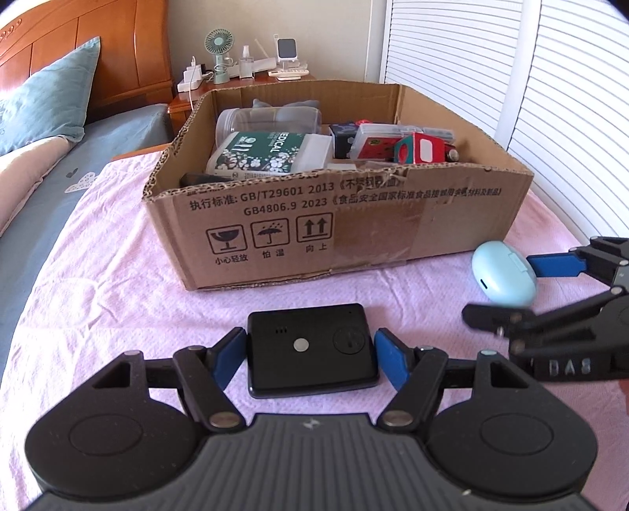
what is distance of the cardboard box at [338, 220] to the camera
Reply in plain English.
I'd estimate 6.3 inches.

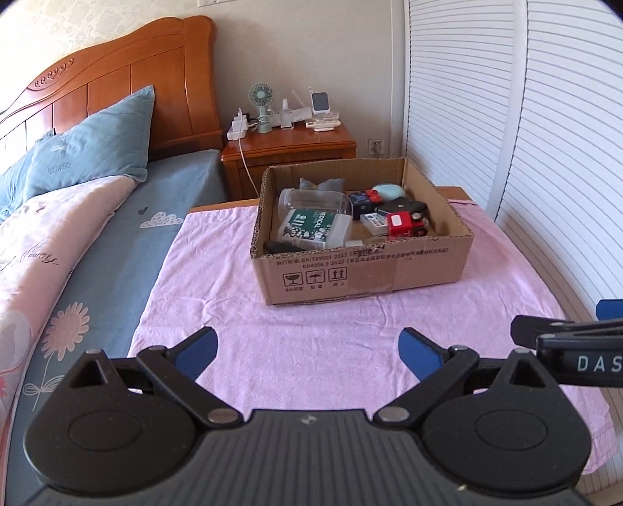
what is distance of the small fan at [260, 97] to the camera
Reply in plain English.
I'd estimate 39.4 inches.

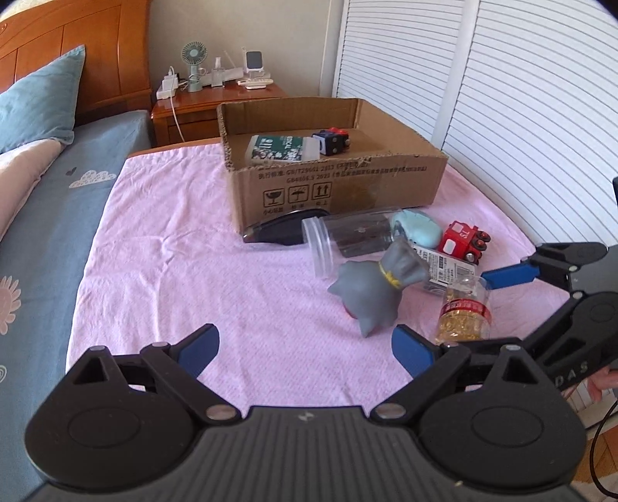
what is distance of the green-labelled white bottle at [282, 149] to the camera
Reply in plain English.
I'd estimate 11.9 inches.

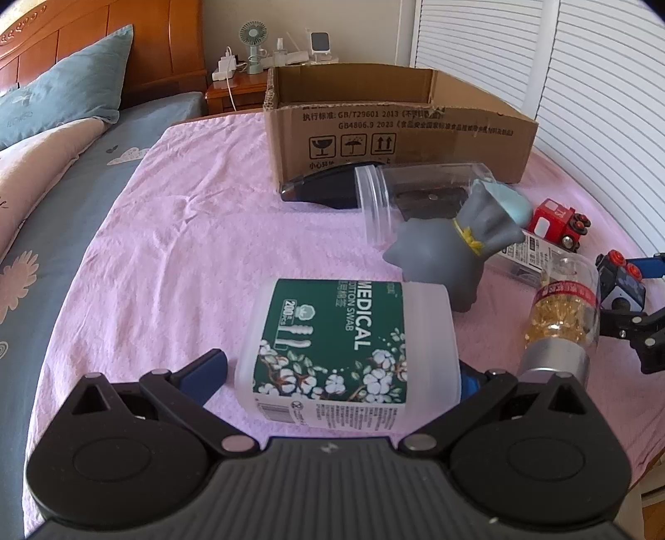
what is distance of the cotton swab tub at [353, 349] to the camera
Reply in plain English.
I'd estimate 4.1 inches.

